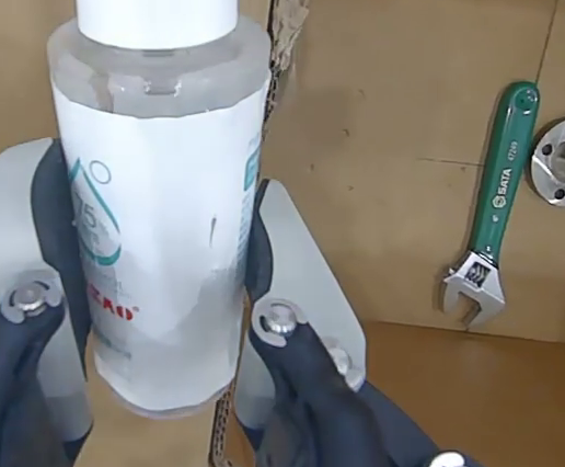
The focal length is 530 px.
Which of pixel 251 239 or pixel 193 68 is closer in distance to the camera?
pixel 193 68

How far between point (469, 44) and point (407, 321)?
0.586ft

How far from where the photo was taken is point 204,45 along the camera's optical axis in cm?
8.1

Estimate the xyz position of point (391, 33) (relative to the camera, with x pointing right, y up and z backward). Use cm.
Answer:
(6.4, 11.8, -32.1)

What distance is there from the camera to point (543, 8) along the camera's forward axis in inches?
13.02

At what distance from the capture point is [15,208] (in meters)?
0.091

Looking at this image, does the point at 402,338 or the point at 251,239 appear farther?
the point at 402,338

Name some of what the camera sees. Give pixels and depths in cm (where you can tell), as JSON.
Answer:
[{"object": "clear plastic spray bottle", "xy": [150, 49]}, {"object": "green-handled adjustable wrench", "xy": [495, 208], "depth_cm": 35.6}]

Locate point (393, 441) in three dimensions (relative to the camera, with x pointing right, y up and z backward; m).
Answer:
(0.016, -0.031, -0.085)

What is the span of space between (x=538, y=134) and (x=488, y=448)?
19.1cm

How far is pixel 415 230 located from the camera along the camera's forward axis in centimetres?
36.0

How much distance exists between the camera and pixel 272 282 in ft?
0.335

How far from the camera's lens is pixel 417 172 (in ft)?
1.146

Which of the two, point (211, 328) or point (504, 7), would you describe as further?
point (504, 7)

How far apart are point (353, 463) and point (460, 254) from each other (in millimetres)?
314

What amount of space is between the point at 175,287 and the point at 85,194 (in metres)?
0.026

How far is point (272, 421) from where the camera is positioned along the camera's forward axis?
0.291ft

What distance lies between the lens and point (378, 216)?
0.354 metres
